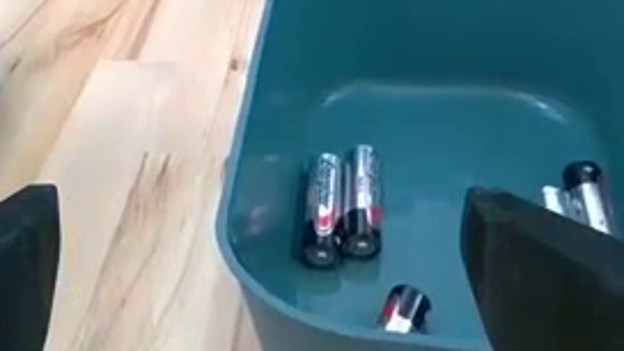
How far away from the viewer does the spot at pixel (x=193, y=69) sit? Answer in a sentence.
The camera is 37.7cm from the spot at pixel (x=193, y=69).
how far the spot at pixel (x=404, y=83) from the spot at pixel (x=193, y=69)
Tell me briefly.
Looks like 10.6cm.
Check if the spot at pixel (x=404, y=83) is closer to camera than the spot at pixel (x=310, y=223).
no
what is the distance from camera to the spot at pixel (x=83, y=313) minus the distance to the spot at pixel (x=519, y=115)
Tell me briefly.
About -7.9cm.
